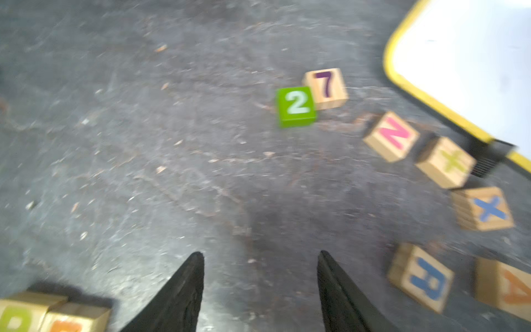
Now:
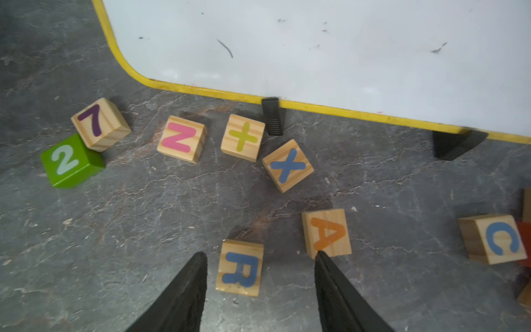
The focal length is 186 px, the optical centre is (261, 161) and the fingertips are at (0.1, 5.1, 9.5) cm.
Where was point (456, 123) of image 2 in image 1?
out of view
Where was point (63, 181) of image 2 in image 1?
[290, 120]
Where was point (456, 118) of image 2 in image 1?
out of view
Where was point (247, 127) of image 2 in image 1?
[457, 155]
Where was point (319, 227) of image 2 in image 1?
[511, 282]
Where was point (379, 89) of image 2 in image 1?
out of view
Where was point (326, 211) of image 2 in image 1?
[520, 271]
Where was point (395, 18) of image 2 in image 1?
out of view
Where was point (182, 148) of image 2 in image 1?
[395, 144]
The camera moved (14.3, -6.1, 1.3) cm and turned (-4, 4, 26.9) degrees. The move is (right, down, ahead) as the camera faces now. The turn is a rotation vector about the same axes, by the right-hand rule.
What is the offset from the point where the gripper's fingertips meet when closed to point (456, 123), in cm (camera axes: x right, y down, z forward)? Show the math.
Same point in image 1: out of view, so can't triangulate
Estimated depth ≈ 14.3 cm
Right of the camera ≈ 15.1 cm
Down from the camera ≈ -2.7 cm
Offset = (right, down, depth) - fingertips = (15.1, -2.7, 14.3) - (0.1, 5.1, 9.5) = (15.0, -7.8, 4.8) cm
Would the fingertips close on that exact spot? no
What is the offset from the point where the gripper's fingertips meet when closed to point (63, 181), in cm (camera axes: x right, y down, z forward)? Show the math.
Same point in image 1: (290, 120)
Lens distortion: small
Without the rotation = (290, 120) rotated by (4, -4, -26.9) degrees = (253, 101)
Shift in x = 253 - 63 = 190 px
Pixels from centre = 253 - 261 = -8 px
Depth = (focal length × move right - pixels from centre × move ahead) / shift = (186 × 14.3 - (-8) × 1.3) / 190 = (2659.8 - (-10.4)) / 190 = 2670.2 / 190 = 14.1 cm
Right of the camera = (x - centre x) × depth / focal length = (63 - 261) × 14.1 / 186 = -15.0 cm
Down from the camera = (y - centre y) × depth / focal length = (181 - 161) × 14.1 / 186 = 1.5 cm
Offset = (right, down, depth) - fingertips = (-15.0, 1.5, 14.1) - (0.1, 5.1, 9.5) = (-15.1, -3.6, 4.6) cm
Would the fingertips close on that exact spot? no
